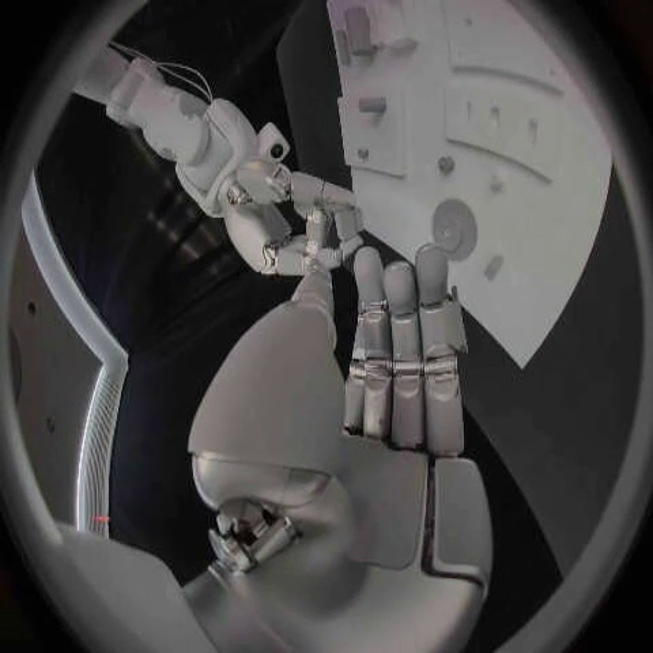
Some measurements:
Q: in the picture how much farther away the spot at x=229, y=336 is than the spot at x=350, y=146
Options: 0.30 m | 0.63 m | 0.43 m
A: 0.63 m
